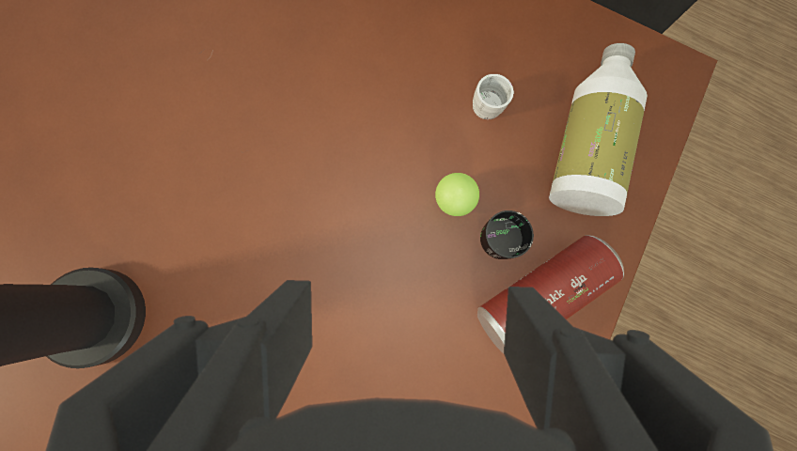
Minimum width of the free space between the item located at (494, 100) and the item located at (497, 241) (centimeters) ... 10.5 centimetres
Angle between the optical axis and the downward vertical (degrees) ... 11 degrees
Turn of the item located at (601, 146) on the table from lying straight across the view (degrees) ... 73 degrees
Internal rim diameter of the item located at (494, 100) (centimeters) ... 3.3 centimetres
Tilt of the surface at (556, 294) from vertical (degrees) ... 87 degrees
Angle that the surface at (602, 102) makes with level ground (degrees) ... 30 degrees
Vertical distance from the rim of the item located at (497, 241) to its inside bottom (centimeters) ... 2.5 centimetres
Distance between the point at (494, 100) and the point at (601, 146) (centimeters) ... 12.5 centimetres
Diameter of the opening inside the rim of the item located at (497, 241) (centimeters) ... 4.3 centimetres
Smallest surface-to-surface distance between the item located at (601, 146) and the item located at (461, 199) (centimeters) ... 6.9 centimetres
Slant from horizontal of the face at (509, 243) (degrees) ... 0 degrees
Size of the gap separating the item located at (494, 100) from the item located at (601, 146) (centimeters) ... 6.1 centimetres
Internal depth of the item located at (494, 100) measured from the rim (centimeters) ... 2.8 centimetres
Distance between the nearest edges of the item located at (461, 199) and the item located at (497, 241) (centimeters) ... 1.8 centimetres
